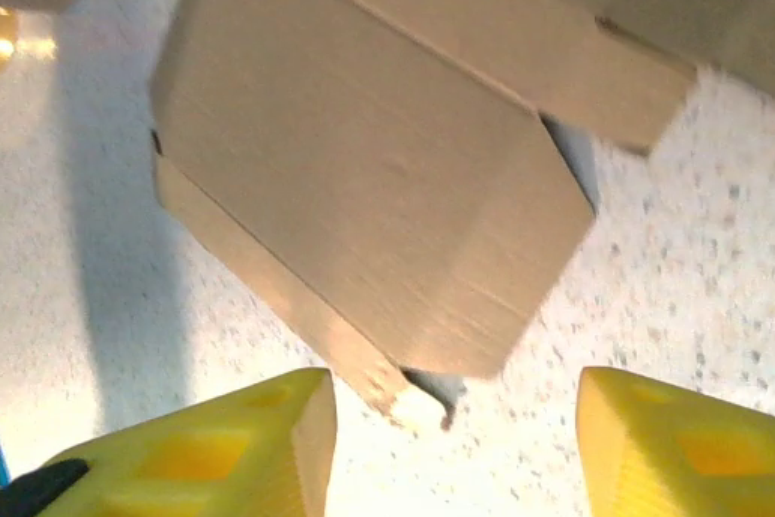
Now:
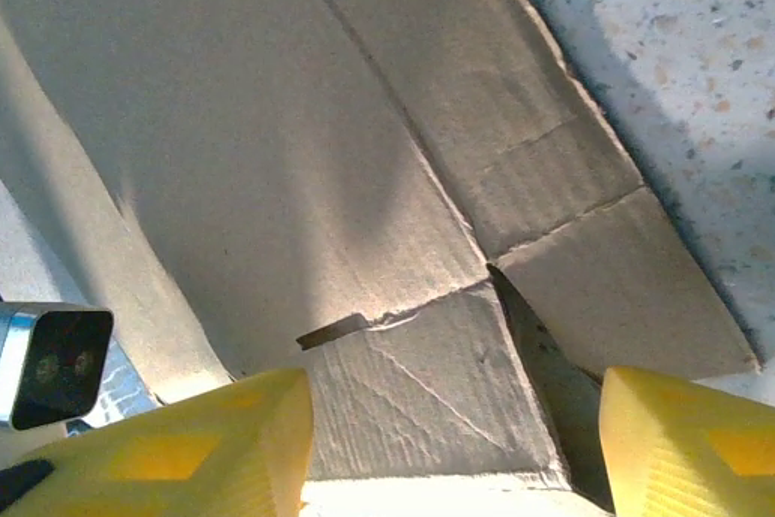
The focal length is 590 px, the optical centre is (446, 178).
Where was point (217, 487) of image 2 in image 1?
on the gripper
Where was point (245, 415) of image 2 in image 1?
on the gripper
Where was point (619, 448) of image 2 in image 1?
on the gripper
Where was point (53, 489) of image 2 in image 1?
on the gripper
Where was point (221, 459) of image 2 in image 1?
on the gripper
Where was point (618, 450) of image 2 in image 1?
on the gripper
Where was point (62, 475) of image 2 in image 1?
on the gripper
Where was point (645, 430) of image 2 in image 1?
on the gripper
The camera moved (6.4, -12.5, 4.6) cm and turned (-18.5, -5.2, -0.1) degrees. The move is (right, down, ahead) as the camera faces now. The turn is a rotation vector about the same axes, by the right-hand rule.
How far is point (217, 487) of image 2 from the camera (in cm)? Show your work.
Same point in image 1: it moves with the camera, so can't triangulate
Depth ≈ 6.0 cm
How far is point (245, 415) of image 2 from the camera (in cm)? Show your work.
Same point in image 1: it moves with the camera, so can't triangulate
Depth ≈ 7.4 cm
